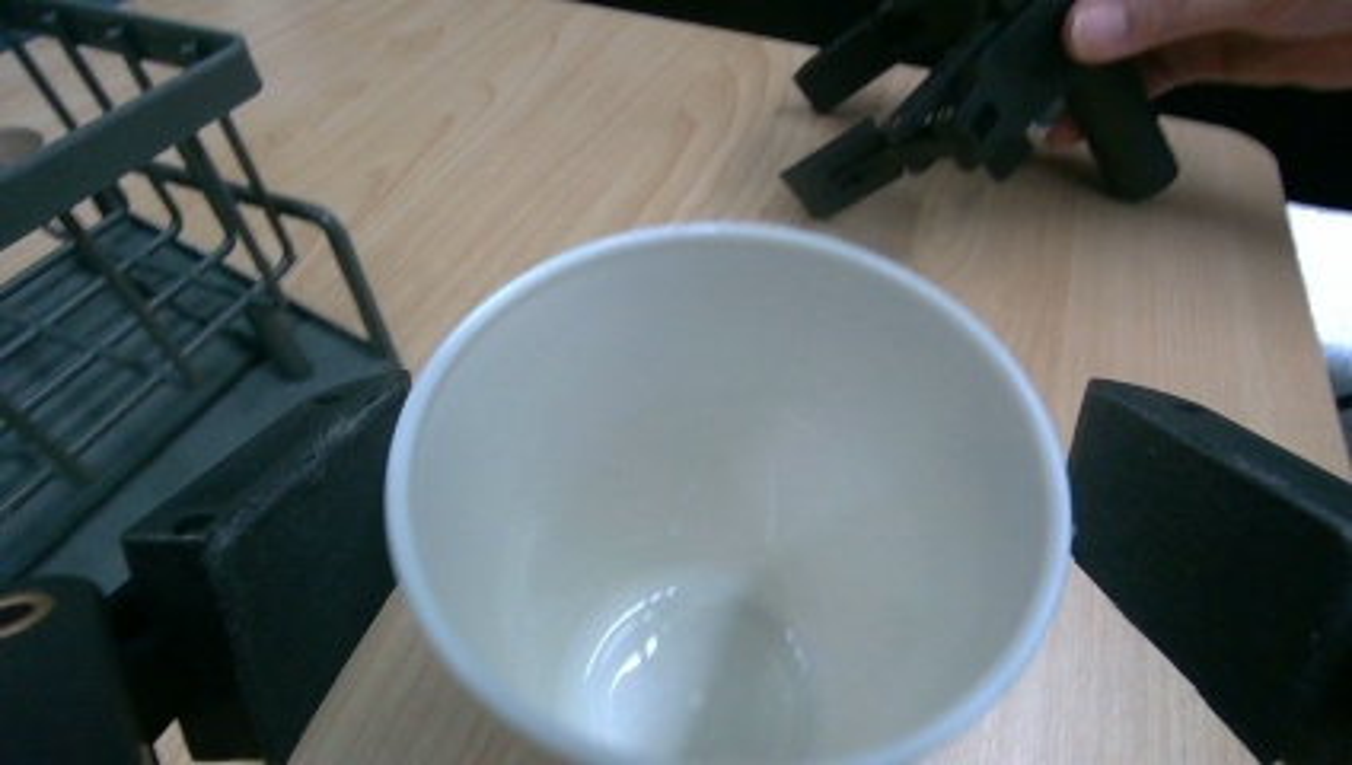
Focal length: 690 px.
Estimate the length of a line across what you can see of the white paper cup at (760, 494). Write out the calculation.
True size: about 6.5 cm
Edges: (387, 494), (1066, 494)
Size in pixels = 1066 - 387 = 679 px
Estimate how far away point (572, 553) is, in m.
0.124
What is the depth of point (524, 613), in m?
0.107
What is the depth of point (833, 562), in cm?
12.1
